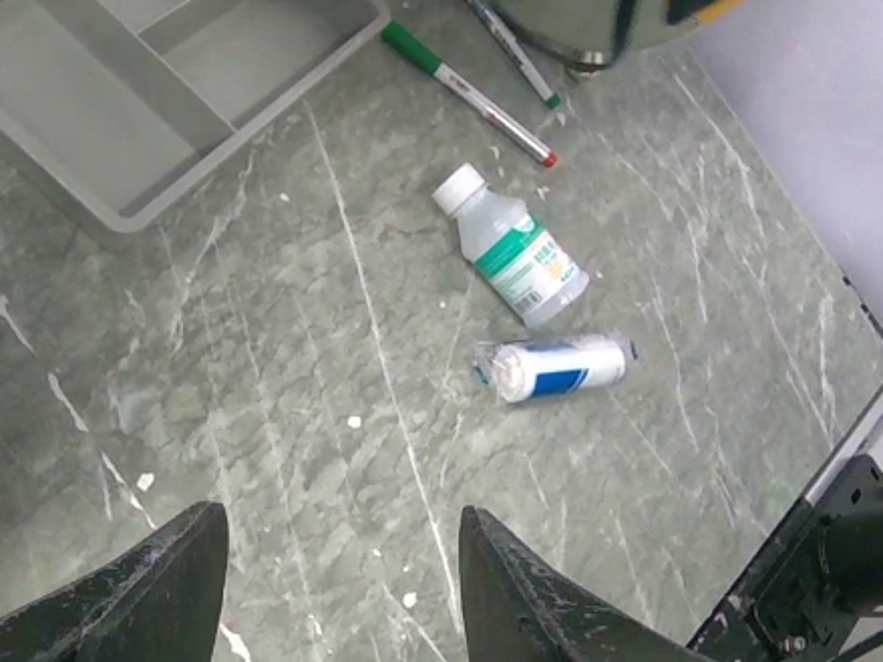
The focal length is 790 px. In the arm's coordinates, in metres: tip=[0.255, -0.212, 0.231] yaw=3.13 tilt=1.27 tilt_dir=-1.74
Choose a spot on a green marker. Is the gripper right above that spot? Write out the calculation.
Green marker: at (401, 41)
Going straight down, the gripper lands at: (151, 637)
Offset right in the image: about 0.115 m
Offset up in the image: about 0.371 m
Image right, in the arm's axes = (cos(yaw), sin(yaw)) = (cos(3.13), sin(3.13)) = (-1.000, 0.012)
Image up, in the arm's axes = (-sin(yaw), cos(yaw)) = (-0.012, -1.000)
Move = offset right * image right + offset up * image up = 0.115 * (-1.000, 0.012) + 0.371 * (-0.012, -1.000) = (-0.119, -0.370) m
Target = tip + move = (0.255, -0.212) + (-0.119, -0.370) = (0.136, -0.582) m
Distance to move = sqrt((-0.119)^2 + (-0.370)^2) = 0.389 m
Lined up (within 0.02 m)? 0.389 >= 0.02, so no
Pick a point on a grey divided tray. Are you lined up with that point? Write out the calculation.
Grey divided tray: at (119, 63)
Going straight down, the gripper lands at: (151, 637)
Offset right in the image: about -0.048 m
Offset up in the image: about 0.278 m
Image right, in the arm's axes = (cos(yaw), sin(yaw)) = (cos(3.13), sin(3.13)) = (-1.000, 0.012)
Image up, in the arm's axes = (-sin(yaw), cos(yaw)) = (-0.012, -1.000)
Move = offset right * image right + offset up * image up = -0.048 * (-1.000, 0.012) + 0.278 * (-0.012, -1.000) = (0.045, -0.279) m
Target = tip + move = (0.255, -0.212) + (0.045, -0.279) = (0.300, -0.491) m
Distance to move = sqrt(0.045^2 + (-0.279)^2) = 0.283 m
Lined up (within 0.02 m)? 0.283 >= 0.02, so no
